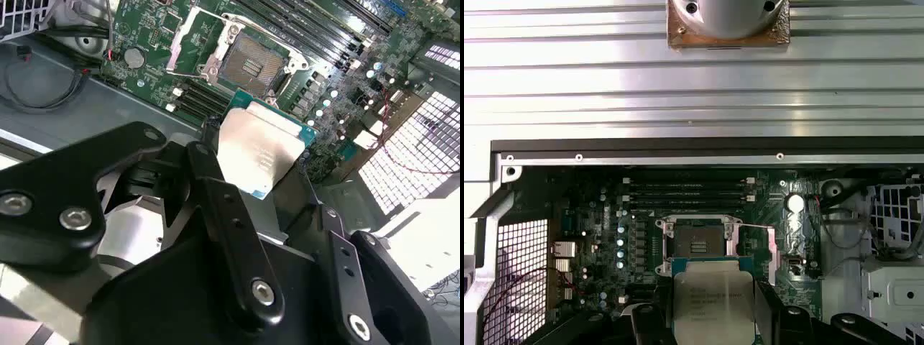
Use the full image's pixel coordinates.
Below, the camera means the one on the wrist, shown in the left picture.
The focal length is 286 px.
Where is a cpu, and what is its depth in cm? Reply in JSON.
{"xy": [260, 148], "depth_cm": 16.2}
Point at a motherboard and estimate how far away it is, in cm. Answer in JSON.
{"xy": [154, 33], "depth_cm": 28.4}
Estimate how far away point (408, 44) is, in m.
0.288
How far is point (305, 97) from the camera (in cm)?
31.4
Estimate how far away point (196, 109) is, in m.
0.328
